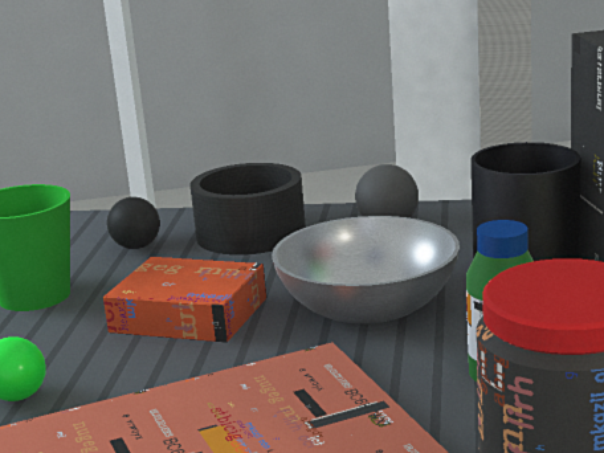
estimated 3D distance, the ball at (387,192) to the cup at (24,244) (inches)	11.3
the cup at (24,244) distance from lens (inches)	34.2
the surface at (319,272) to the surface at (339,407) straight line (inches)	7.8
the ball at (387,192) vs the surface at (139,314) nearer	surface at (139,314)
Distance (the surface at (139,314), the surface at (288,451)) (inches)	8.4
